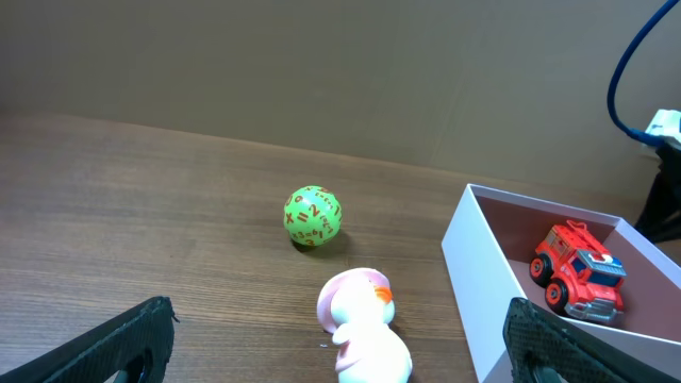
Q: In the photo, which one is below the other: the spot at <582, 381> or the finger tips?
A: The spot at <582, 381>.
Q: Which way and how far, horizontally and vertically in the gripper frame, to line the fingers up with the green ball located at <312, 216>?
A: 3.0cm left; 10.5cm down.
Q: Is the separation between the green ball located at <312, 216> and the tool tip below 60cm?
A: Yes.
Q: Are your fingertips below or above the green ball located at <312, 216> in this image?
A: Below.
